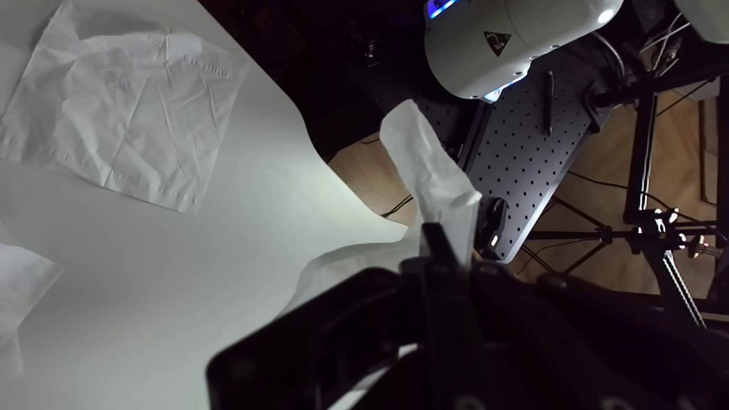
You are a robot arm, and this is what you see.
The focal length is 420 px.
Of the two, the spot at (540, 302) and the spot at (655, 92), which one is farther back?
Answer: The spot at (655, 92).
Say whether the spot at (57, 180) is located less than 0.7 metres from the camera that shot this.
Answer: Yep.
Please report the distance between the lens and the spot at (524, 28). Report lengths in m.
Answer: ~0.510 metres.
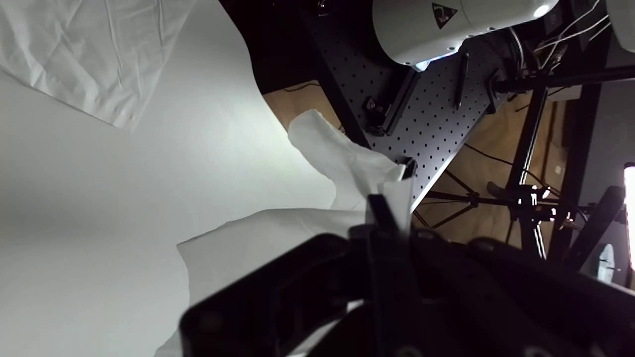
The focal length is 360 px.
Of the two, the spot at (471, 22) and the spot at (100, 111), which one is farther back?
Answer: The spot at (471, 22).
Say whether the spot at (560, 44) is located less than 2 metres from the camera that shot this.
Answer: Yep.
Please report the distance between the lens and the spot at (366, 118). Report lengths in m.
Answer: ~0.625 metres.
